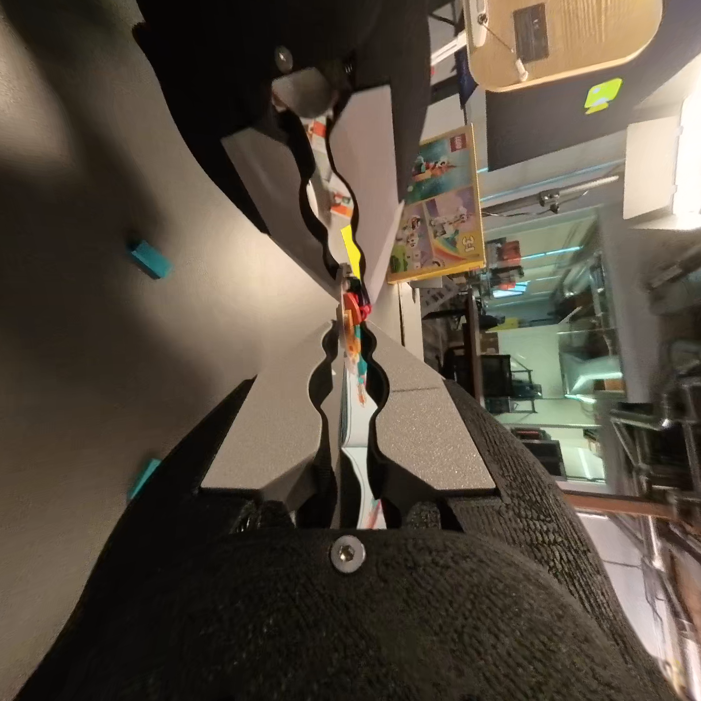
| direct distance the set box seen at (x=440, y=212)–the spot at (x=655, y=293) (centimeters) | 511.4 |
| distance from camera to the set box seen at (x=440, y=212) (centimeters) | 42.2 |
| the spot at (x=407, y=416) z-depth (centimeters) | 8.2 |
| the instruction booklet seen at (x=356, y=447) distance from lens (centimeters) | 31.6 |
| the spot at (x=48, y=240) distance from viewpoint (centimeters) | 10.6 |
